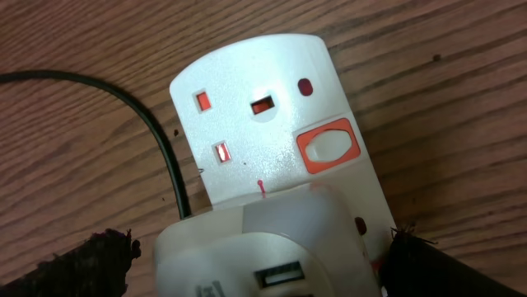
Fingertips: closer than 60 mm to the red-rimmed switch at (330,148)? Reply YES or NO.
YES.
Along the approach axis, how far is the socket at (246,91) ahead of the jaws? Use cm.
3.0
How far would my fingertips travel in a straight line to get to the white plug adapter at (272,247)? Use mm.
27
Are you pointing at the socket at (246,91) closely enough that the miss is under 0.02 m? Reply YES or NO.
NO.
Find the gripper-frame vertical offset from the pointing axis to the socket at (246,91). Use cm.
up 4.8
